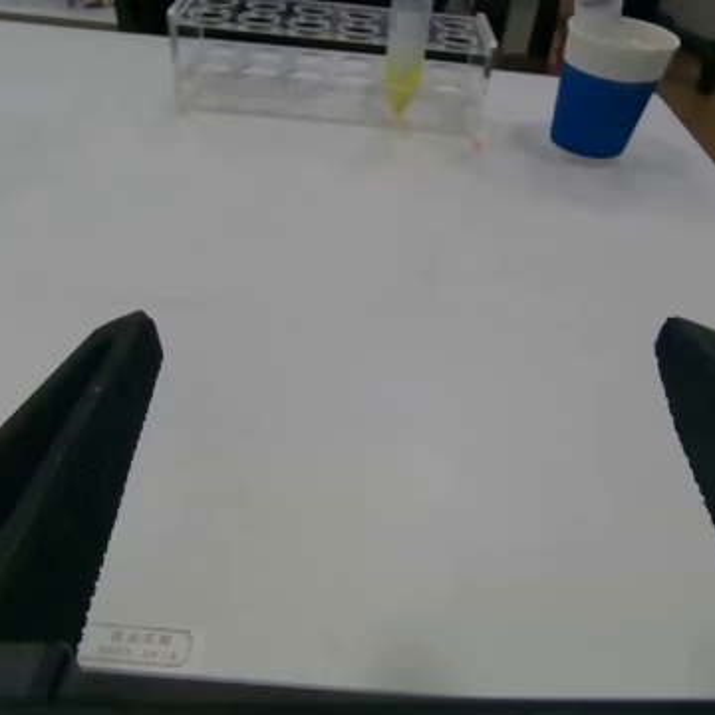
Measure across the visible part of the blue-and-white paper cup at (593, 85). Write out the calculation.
True span ≈ 6.4 cm
Edges: (561, 80), (651, 95)
Span in the image = √((651 - 561)² + (95 - 80)²) = 91 px
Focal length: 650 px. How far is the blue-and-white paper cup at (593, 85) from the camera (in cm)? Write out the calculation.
Distance = focal length · true span / span in the image = 650 · 6.4 / 91 = 45.7 cm
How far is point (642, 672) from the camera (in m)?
0.218
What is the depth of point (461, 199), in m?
0.443
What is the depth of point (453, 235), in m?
0.410
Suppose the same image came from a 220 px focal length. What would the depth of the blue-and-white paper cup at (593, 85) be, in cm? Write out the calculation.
Distance = focal length · true span / span in the image = 220 · 6.4 / 91 = 15.5 cm
